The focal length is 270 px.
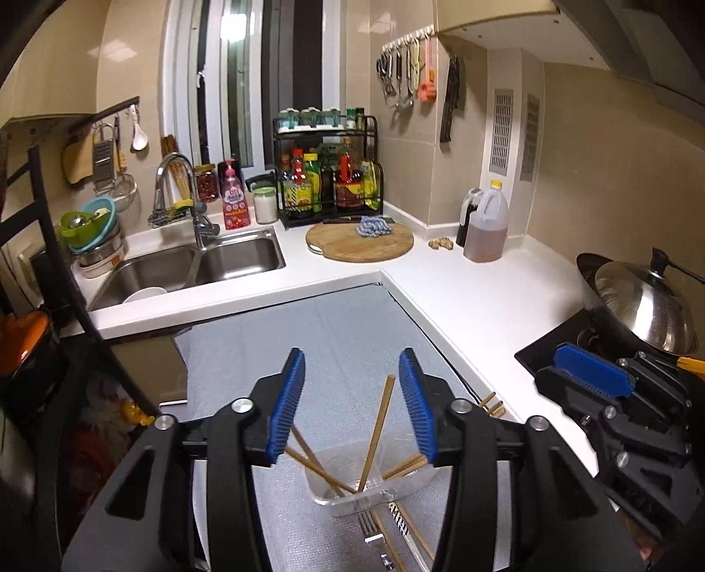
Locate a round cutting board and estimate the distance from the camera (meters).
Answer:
(358,242), 0.819 meters

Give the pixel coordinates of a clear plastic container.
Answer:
(366, 490)

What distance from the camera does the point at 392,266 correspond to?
731 millimetres

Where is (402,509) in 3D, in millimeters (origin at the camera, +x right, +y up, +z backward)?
(67, -304, -270)

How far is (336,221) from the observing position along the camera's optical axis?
0.96 m

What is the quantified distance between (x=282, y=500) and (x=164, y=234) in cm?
108.7

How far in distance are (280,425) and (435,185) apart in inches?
32.58

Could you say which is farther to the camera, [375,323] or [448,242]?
[448,242]

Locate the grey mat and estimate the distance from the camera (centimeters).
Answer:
(334, 334), 57.1 centimeters

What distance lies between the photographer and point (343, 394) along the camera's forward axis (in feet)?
1.47

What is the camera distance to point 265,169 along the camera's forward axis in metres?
1.06

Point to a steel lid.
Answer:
[643, 304]

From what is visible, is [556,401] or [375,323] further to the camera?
[375,323]

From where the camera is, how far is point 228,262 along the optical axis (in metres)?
0.93

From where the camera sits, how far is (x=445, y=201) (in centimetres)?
80.8

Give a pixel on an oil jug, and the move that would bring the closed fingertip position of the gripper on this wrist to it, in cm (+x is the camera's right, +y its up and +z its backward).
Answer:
[486,228], offset (38.2, 20.0, -56.4)

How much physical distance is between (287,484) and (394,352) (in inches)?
12.70

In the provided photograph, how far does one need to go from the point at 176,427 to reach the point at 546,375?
0.16 m

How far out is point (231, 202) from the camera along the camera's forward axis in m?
0.93

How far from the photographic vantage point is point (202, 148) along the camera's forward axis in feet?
3.07

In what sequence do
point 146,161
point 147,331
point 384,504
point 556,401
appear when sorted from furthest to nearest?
point 146,161 > point 147,331 > point 384,504 > point 556,401

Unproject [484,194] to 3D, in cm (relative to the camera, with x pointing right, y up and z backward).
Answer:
(37.9, 26.5, -68.3)

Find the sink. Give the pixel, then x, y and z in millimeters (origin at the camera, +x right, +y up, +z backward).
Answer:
[198,264], at (-513, 71, -796)
